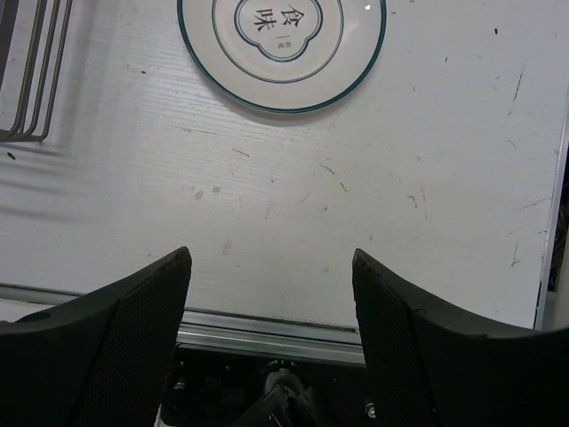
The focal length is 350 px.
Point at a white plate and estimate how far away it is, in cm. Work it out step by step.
Location: (279, 55)
Endpoints: (192, 56), (377, 56)
Span in pixels = 377 - 192 = 185 px
Physical span ≈ 16.1 cm
Distance = focal length × physical span / span in pixels = 350 × 16.1 / 185 = 30.5 cm
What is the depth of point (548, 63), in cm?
34.1
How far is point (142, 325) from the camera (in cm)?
9.8
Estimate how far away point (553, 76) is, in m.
0.342
